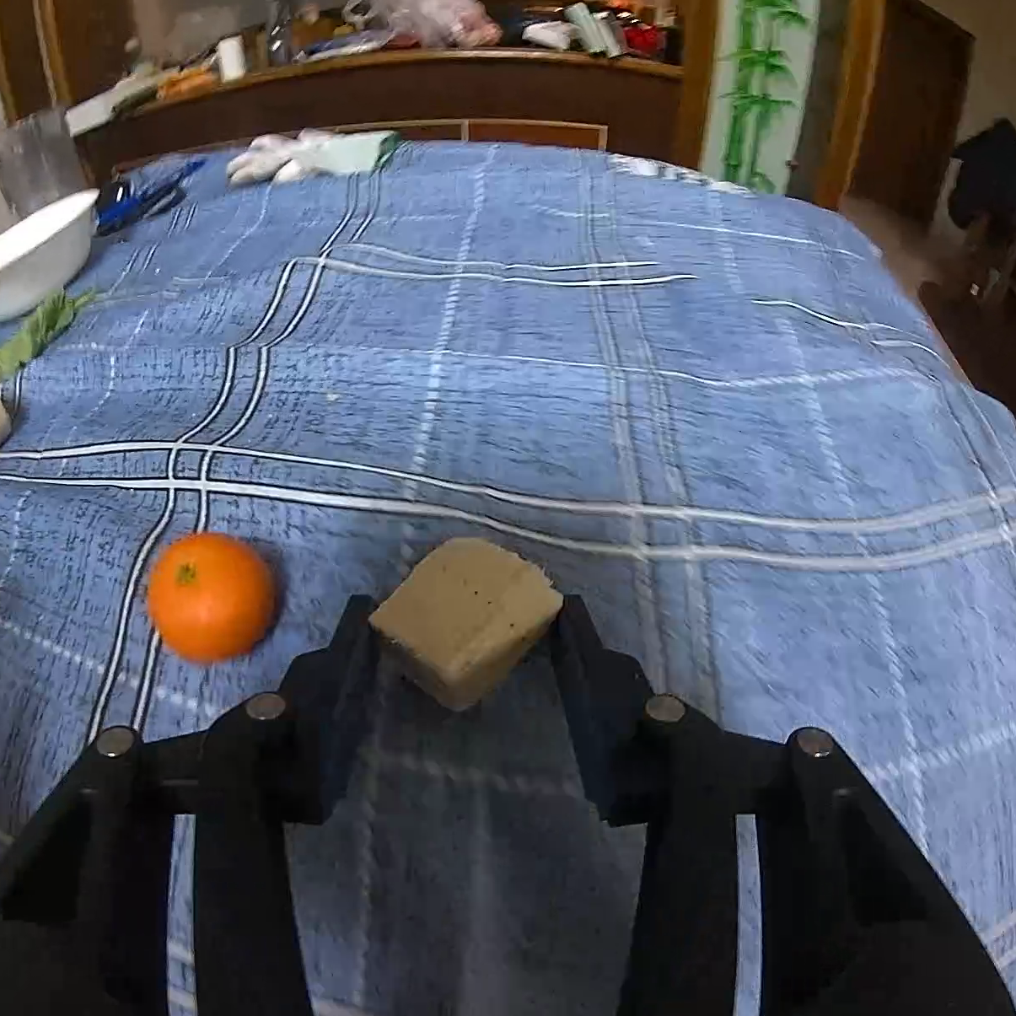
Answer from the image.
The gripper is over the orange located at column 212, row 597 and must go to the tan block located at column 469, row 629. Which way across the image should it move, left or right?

Right

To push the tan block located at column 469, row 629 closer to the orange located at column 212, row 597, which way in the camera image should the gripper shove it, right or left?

Left

